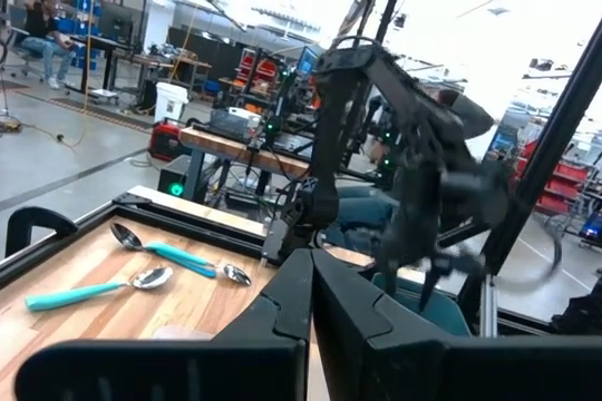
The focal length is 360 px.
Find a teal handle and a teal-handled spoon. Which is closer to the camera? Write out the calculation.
Teal handle: pixel (39, 302), depth ~ 43.5 cm
Teal-handled spoon: pixel (151, 279), depth ~ 54.8 cm
Comparison: 43.5 < 54.8
Closer: teal handle
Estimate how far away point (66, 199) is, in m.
2.539
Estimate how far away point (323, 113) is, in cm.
66.4
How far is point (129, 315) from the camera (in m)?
0.472
